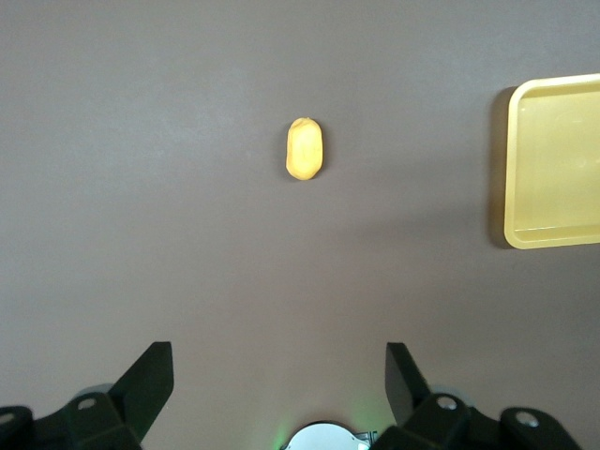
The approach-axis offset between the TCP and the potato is 38 centimeters.
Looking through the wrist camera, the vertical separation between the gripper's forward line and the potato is 14 centimeters up.
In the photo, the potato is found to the right of the gripper.
